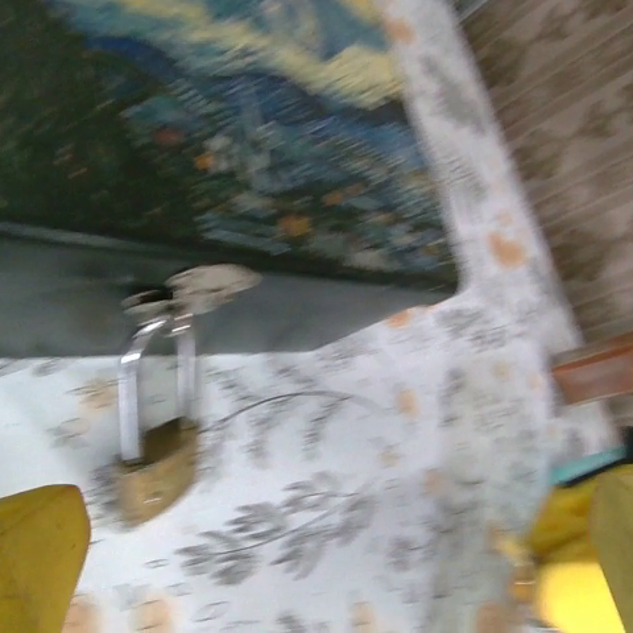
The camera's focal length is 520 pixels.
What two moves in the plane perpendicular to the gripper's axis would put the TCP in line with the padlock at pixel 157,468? left by 5.4 cm, then down by 3.7 cm
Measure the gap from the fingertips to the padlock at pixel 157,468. 8.3 cm
